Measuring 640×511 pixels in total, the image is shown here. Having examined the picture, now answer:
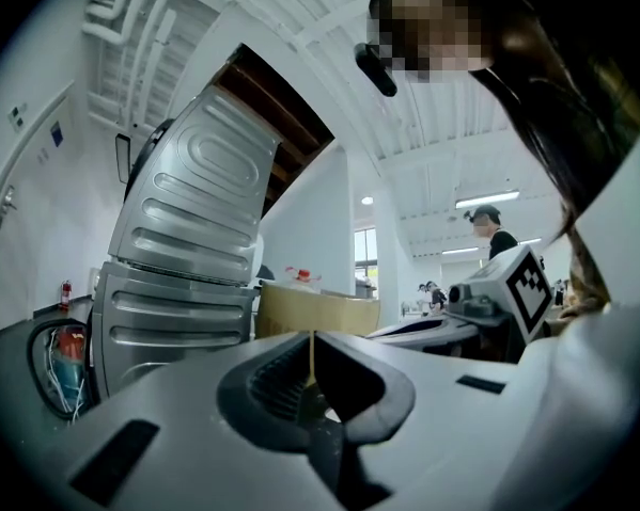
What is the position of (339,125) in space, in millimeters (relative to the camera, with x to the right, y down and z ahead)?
(187, -1206, 1246)

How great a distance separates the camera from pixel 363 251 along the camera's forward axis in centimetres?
413.1

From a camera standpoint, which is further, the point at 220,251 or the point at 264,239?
the point at 264,239

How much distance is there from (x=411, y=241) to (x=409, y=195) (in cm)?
247.9

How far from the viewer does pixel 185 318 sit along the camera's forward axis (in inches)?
14.45

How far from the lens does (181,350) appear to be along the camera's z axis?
336 millimetres

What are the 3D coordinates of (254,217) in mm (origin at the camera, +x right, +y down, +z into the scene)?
(-263, -156, 613)

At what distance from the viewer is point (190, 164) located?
1.306 ft

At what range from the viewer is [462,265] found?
468.4cm

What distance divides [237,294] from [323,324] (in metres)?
0.349

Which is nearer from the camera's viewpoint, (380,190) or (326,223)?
(326,223)

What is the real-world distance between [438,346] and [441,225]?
14.798 feet

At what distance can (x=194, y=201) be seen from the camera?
1.370 feet

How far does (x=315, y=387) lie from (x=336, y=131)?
1.835 metres

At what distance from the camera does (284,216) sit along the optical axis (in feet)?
6.063

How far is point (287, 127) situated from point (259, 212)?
4.083 feet

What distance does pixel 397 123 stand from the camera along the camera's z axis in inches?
52.85

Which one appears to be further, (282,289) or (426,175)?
(426,175)

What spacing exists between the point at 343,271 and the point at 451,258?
218.33 inches

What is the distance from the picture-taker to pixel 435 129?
1317 millimetres

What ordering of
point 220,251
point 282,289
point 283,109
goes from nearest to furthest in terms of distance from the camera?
point 220,251, point 282,289, point 283,109

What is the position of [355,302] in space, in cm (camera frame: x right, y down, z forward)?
(15.1, 20.1, 66.7)

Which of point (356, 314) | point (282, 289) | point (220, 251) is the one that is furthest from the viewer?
point (282, 289)
